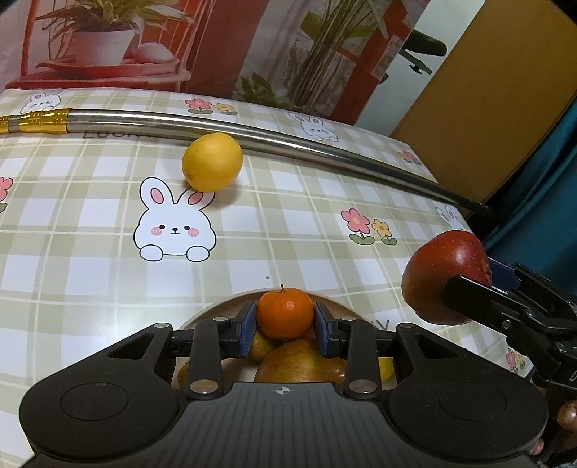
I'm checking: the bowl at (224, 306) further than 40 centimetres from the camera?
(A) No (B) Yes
(A) No
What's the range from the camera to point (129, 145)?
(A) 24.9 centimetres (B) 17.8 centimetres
(A) 24.9 centimetres
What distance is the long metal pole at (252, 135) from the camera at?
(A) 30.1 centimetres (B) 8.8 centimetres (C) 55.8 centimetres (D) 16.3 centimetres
(A) 30.1 centimetres
